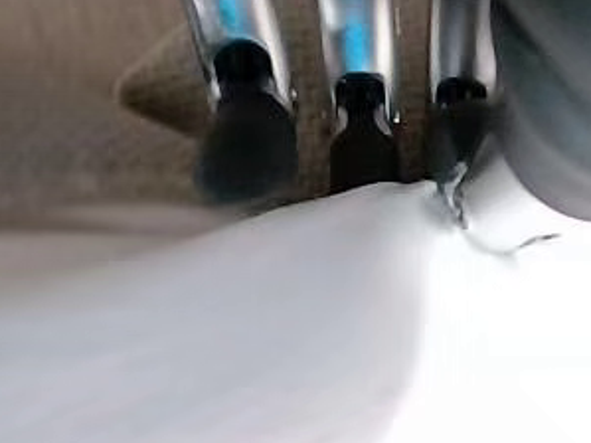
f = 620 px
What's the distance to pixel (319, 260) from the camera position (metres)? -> Approx. 0.117 metres
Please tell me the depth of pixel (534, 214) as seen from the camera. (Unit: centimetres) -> Approx. 9.5 centimetres
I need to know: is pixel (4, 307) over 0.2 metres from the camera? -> No
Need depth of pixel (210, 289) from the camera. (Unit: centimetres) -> Approx. 11.7 centimetres
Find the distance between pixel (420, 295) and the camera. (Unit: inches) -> Approx. 4.5 inches
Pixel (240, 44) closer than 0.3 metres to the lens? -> Yes
